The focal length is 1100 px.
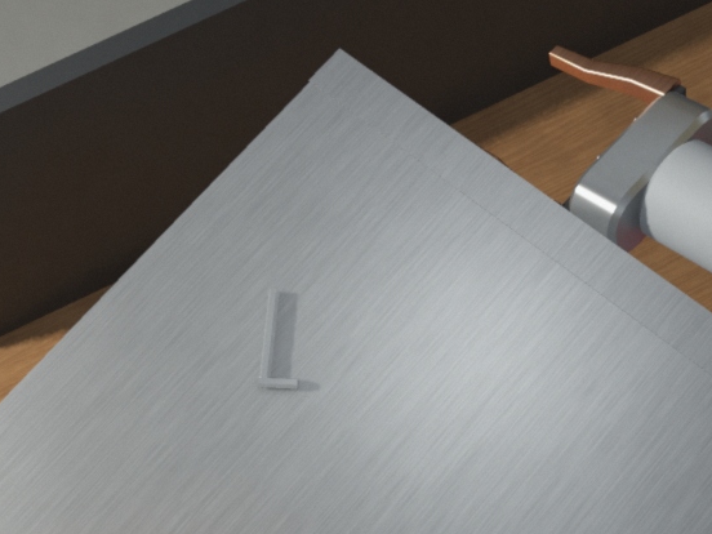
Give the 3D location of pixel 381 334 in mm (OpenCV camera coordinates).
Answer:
(8, 22, 352)

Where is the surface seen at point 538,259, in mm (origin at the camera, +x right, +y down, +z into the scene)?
(59, -2, 355)

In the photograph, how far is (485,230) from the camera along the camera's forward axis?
36.1 cm

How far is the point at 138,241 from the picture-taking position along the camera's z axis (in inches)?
40.11

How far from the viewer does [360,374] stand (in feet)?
1.142

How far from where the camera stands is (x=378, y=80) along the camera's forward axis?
1.263ft

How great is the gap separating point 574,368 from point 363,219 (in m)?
0.085

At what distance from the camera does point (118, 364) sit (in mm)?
358

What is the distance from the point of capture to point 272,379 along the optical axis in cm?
34.7

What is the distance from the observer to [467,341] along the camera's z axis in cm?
34.8

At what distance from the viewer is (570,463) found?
33.1 centimetres

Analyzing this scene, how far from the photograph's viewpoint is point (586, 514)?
1.066 ft

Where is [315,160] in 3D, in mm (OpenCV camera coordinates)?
(-14, -37, 377)
